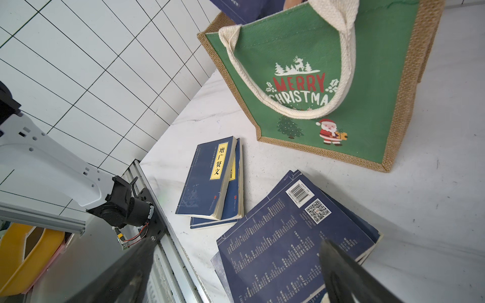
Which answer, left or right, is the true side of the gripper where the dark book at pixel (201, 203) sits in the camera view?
Left.
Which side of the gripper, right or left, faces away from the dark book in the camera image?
Right.
